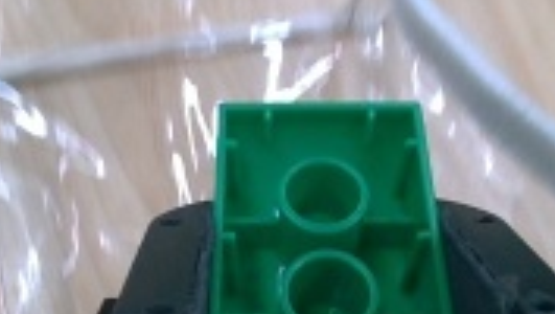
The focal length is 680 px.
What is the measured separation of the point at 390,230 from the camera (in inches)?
3.89

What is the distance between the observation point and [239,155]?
11.5cm

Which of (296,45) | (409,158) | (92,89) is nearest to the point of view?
(409,158)

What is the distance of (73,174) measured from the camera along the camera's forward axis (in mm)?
295

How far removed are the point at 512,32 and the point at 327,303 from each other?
1.000 feet

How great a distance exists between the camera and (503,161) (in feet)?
1.089

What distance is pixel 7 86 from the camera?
30.8cm

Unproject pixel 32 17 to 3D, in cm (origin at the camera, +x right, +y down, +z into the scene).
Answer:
(-11.7, -6.6, 32.9)

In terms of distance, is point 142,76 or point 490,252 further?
point 142,76

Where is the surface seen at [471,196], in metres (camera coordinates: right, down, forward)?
(0.091, 0.019, 0.321)

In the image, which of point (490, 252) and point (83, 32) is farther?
point (83, 32)

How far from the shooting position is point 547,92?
0.352 metres

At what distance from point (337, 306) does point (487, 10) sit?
1.007ft

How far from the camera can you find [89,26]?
33.1cm

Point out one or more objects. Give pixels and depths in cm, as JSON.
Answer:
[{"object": "green toy brick", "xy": [330, 271], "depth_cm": 9.3}]

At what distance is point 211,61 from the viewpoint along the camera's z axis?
329 mm

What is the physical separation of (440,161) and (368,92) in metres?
0.048

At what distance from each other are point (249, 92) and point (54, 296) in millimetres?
127
